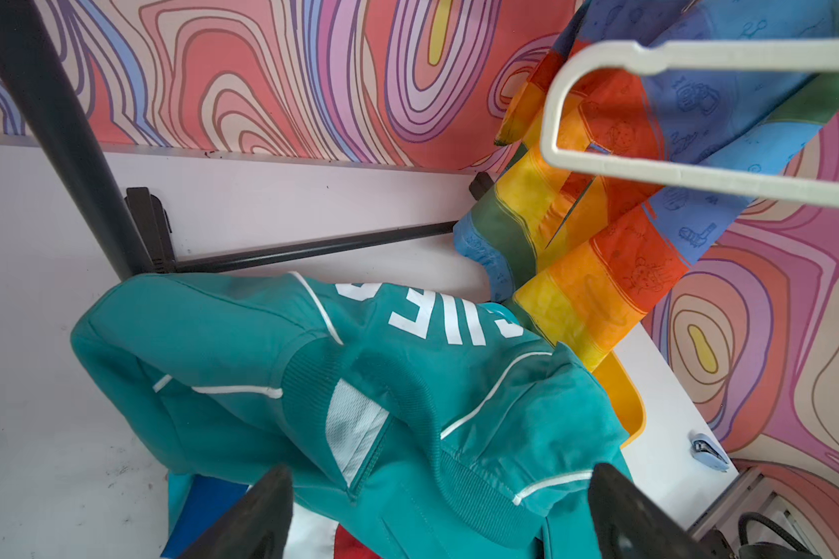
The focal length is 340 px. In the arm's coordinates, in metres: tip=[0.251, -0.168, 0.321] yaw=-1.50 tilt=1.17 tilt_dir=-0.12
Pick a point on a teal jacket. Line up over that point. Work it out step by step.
Teal jacket: at (440, 428)
Where the gripper would land: (323, 542)
Error right in the picture ≈ 0.051 m
Error up in the picture ≈ 0.056 m
Picture right, in the arm's axes = (cos(yaw), sin(yaw)) = (cos(-1.50), sin(-1.50)) = (0.071, -0.997)
Picture up, in the arm's axes = (-sin(yaw), cos(yaw)) = (0.997, 0.071)
Move = error right · picture right + error up · picture up = 0.051 · (0.071, -0.997) + 0.056 · (0.997, 0.071) = (0.059, -0.047) m
Target = tip + move = (0.251, -0.168) + (0.059, -0.047) = (0.310, -0.215) m
Distance to move = √(0.059² + (-0.047)²) = 0.075 m
Already lined up (within 0.02 m)? 0.075 ≥ 0.02, so no
